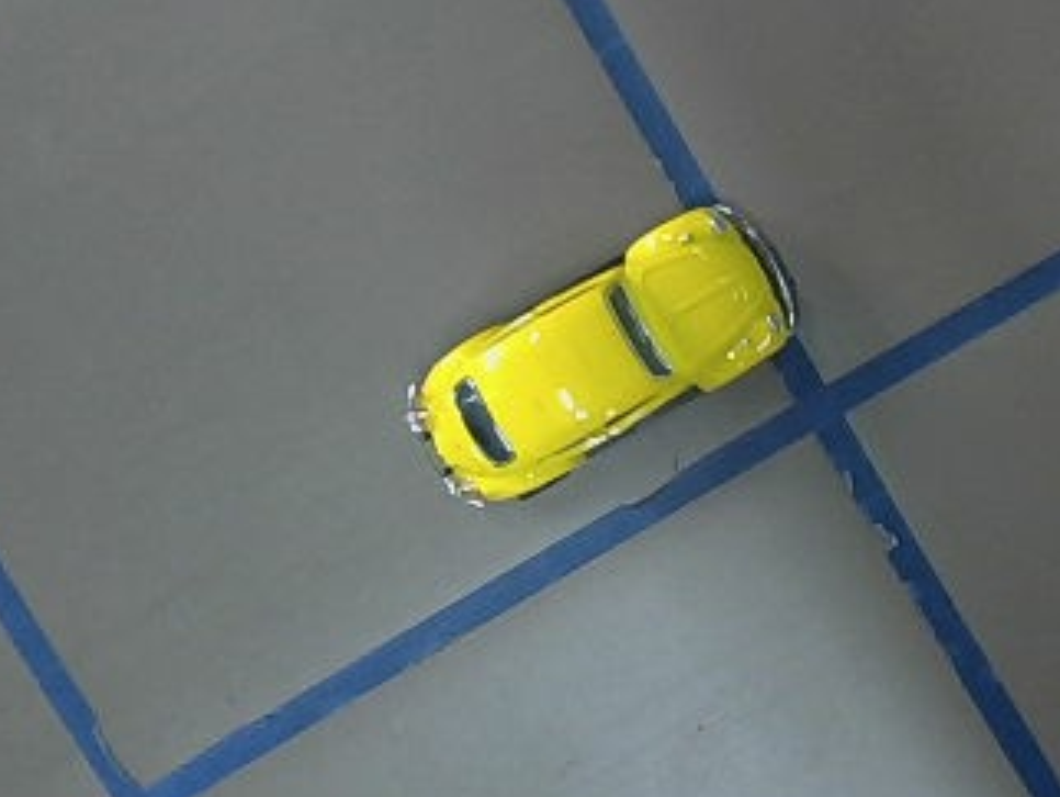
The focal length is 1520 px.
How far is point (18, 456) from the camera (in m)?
0.425
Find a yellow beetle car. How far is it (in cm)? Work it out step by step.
Location: (673, 321)
Endpoints: (434, 460), (775, 255)
Span in pixels = sqrt((775 - 434)**2 + (460 - 255)**2) = 398 px
Physical span ~ 10.6 cm
Depth = focal length * physical span / span in pixels = 1520 * 10.6 / 398 = 40.5 cm
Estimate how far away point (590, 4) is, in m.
0.406
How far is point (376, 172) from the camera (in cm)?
41.3
